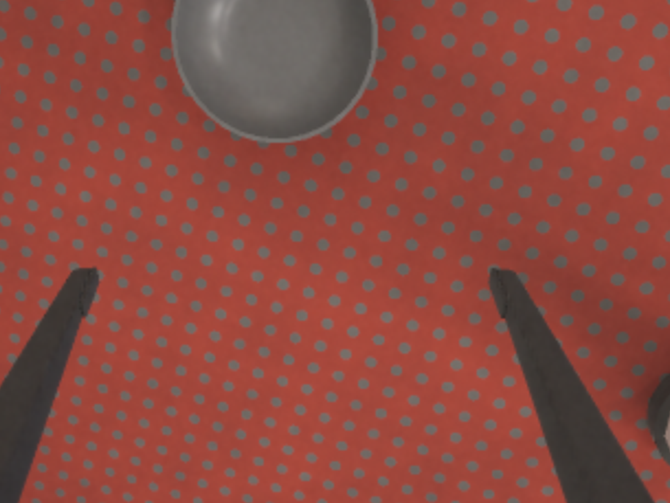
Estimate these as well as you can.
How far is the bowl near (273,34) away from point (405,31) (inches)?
3.2
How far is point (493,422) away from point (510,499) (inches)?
2.7
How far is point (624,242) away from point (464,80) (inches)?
5.8
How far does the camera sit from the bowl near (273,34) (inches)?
17.3
